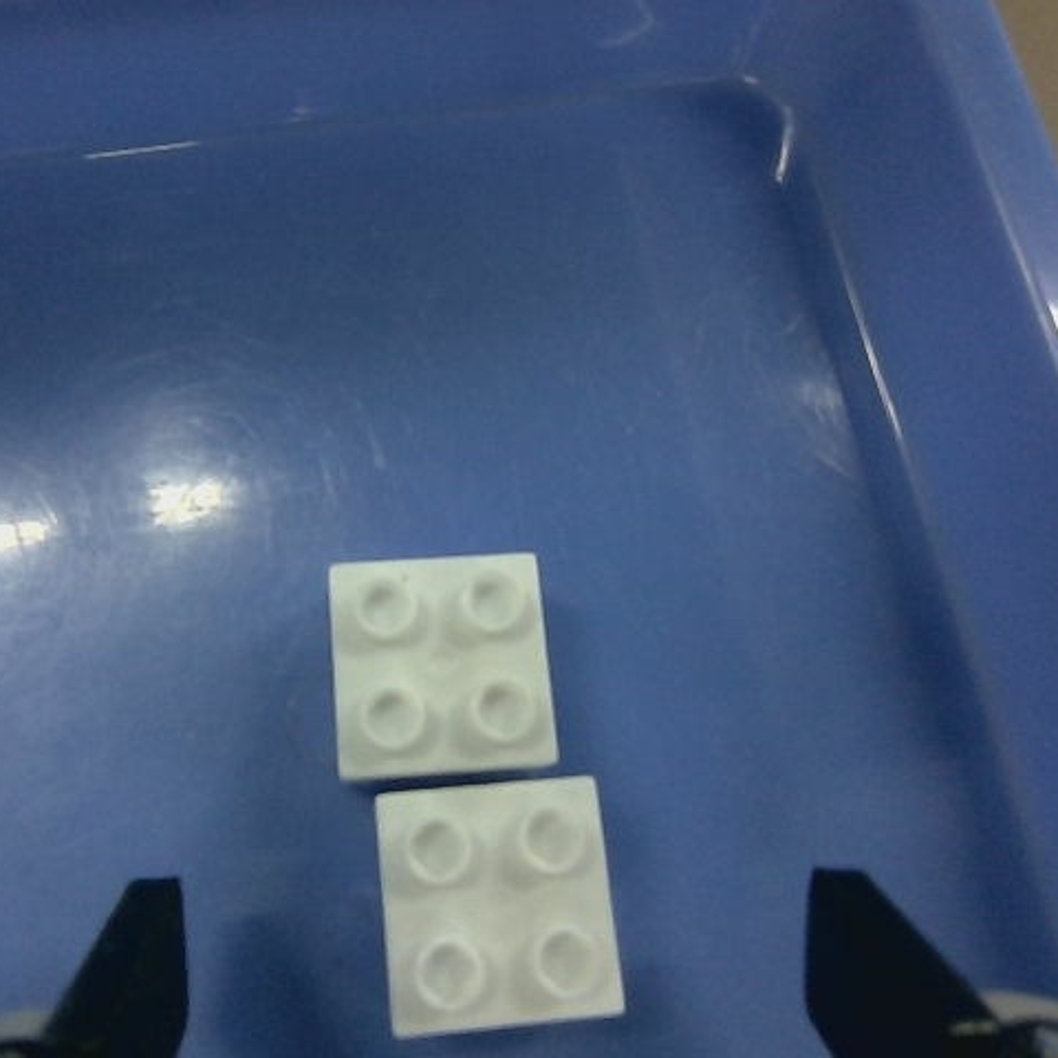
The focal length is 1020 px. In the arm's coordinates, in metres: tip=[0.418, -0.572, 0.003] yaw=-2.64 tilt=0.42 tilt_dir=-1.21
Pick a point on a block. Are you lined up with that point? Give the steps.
Block: pixel (494, 887)
Going straight down, the gripper lands at: (492, 905)
Gap right in the picture ≈ -0.002 m
Gap up in the picture ≈ 0.003 m
Picture right, in the arm's axes = (cos(yaw), sin(yaw)) = (cos(-2.64), sin(-2.64)) = (-0.877, -0.481)
Picture up, in the arm's axes = (-sin(yaw), cos(yaw)) = (0.481, -0.877)
Move = gap right × picture right + gap up × picture up = -0.002 × (-0.877, -0.481) + 0.003 × (0.481, -0.877) = (0.003, -0.002) m
New position = tip + move = (0.418, -0.572) + (0.003, -0.002) = (0.421, -0.574) m
Distance to move = √(0.003² + (-0.002)²) = 0.004 m
Lined up (within 0.02 m)? 0.004 < 0.02, so yes
